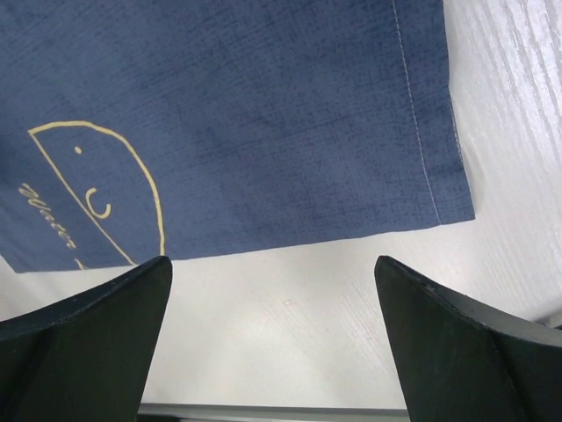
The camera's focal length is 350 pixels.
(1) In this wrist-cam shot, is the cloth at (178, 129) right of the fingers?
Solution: No
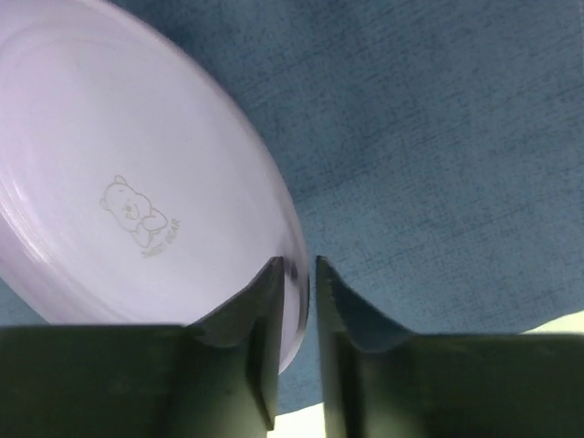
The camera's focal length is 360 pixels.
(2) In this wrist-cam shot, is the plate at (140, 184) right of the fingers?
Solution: No
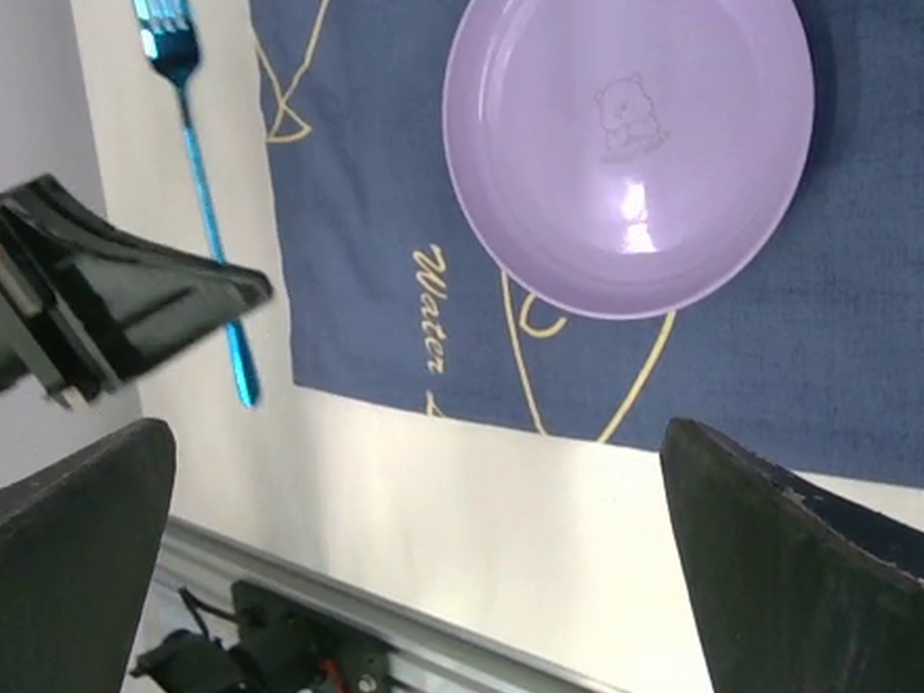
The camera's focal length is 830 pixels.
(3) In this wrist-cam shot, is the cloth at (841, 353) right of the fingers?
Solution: Yes
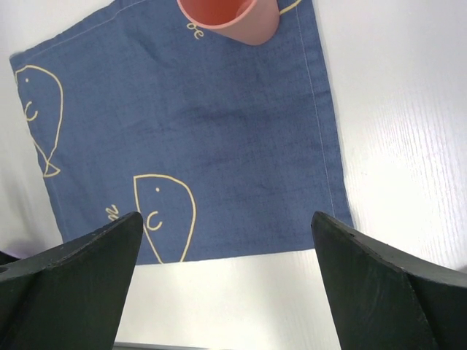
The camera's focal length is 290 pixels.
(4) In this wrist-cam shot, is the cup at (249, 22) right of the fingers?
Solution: Yes
